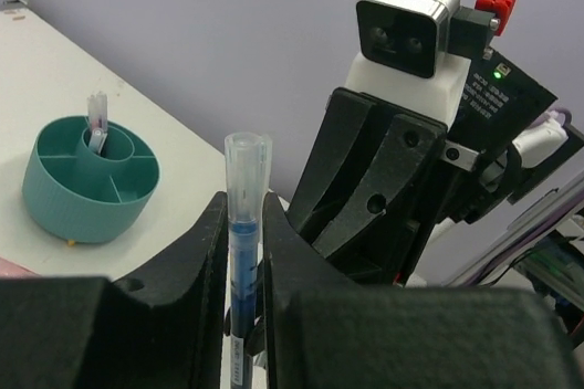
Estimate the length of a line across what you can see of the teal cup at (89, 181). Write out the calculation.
True span ≈ 13.5 cm
Edge pixels: (29, 161), (147, 200)
Span in pixels = √((147 - 29)² + (200 - 161)²) = 124 px
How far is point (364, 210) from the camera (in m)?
0.188
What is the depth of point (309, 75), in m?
0.775
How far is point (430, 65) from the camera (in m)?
0.200
